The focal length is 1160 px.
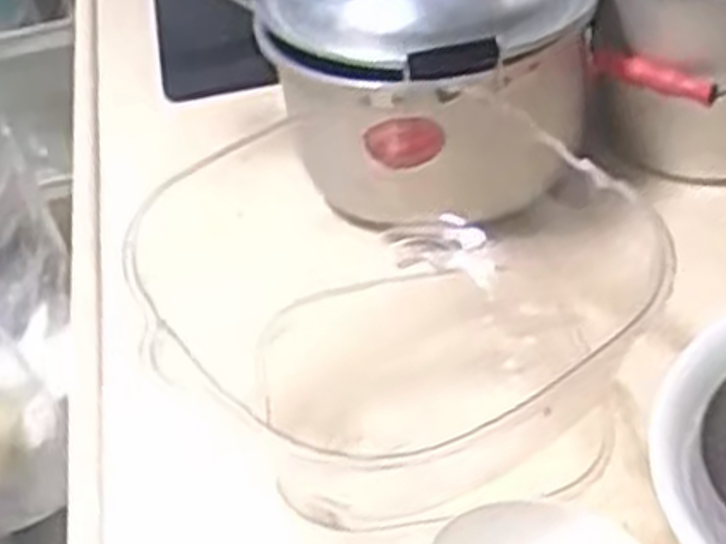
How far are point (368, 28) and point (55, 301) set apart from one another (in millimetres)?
306

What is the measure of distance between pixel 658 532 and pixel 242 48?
813 millimetres

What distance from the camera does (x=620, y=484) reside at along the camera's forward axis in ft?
2.15

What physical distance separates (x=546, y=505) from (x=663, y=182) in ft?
1.28

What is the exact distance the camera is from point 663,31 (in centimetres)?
82.9

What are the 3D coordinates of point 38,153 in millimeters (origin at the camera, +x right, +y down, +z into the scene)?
(-545, -200, 2002)

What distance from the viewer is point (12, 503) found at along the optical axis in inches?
33.16

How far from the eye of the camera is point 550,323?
2.120 ft

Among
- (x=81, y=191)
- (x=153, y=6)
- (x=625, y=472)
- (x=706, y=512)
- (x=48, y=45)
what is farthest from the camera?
(x=48, y=45)

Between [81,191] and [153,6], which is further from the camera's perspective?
[81,191]

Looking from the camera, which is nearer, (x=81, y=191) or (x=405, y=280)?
(x=405, y=280)

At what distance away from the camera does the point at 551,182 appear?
2.598ft

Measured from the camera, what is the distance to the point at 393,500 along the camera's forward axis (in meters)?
0.59

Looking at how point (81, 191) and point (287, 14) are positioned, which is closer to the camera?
point (287, 14)

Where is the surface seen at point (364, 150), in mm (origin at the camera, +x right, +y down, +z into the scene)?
(1, -83, 793)

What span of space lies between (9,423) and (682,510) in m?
0.52

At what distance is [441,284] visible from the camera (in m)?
0.68

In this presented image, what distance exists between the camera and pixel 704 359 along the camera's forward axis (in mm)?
538

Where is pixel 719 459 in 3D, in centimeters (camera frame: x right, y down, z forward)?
(16.1, 8.5, 51.8)

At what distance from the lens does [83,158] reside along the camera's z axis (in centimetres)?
136.2

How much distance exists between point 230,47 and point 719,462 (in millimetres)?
890

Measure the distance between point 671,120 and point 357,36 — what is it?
0.23m

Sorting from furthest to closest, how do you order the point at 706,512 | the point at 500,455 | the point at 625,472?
the point at 625,472 > the point at 500,455 > the point at 706,512
